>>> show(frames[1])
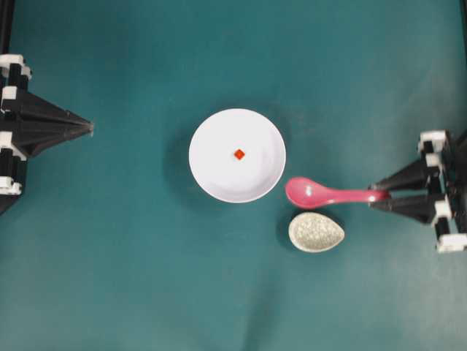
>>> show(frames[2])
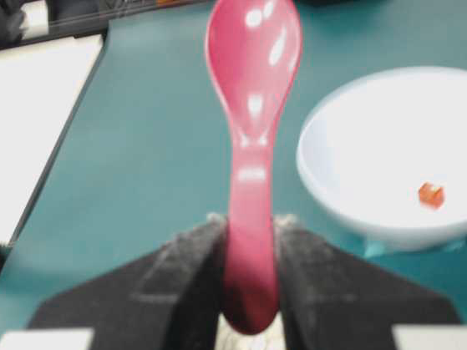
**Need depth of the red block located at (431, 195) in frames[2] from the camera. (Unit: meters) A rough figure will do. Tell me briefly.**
0.38 m.

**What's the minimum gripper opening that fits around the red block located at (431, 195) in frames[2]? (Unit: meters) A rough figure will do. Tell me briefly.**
0.02 m

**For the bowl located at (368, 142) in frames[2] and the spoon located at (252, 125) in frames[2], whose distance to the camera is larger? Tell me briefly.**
The bowl, it's more distant.

